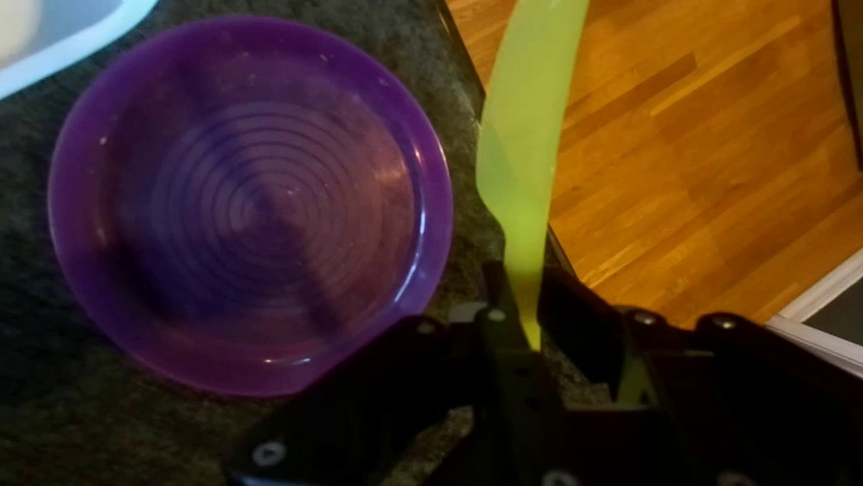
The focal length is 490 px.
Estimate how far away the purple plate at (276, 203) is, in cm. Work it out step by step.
Physical size: about 19.3 cm
Opposite edges: (82, 306), (409, 93)
Size in the image = sqrt((409 - 82)^2 + (306 - 93)^2) = 390 px
Depth = focal length * physical size / size in the image = 490 * 19.3 / 390 = 24.2 cm
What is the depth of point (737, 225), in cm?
139.4
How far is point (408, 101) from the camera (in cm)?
26.2
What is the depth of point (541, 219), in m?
0.155
